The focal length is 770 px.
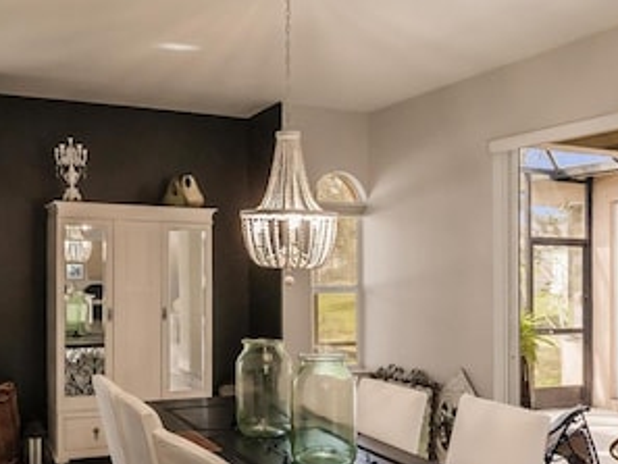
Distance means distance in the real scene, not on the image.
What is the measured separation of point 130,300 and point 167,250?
0.45 metres

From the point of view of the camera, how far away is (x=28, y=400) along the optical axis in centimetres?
549

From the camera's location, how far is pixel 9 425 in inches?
202

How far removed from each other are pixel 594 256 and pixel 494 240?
60cm

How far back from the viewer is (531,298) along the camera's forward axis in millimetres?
4697

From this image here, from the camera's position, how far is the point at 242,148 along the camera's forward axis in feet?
20.9

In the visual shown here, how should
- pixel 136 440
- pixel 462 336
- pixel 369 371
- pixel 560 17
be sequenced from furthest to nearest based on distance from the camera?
pixel 369 371 > pixel 462 336 > pixel 560 17 > pixel 136 440

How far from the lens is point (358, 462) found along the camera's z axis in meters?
2.65

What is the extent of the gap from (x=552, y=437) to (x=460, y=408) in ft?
5.26

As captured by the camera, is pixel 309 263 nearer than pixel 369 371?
Yes

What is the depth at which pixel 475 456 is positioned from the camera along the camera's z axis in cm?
286

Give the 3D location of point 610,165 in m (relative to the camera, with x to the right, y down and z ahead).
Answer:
(1.58, -0.34, 4.12)

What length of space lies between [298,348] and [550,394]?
6.31ft

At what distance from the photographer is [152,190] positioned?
599cm

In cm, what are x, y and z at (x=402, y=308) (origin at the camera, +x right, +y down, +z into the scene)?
(67, 56, 557)

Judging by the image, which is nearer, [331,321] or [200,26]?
[200,26]

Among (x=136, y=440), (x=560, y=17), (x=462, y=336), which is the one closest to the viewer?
(x=136, y=440)

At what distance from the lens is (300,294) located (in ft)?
19.0

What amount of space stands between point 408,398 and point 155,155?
3.54 m

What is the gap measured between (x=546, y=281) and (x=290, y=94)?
2.20 m

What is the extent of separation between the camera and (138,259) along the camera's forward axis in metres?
5.46

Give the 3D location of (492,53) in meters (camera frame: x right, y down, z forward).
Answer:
(1.03, -1.01, 4.46)
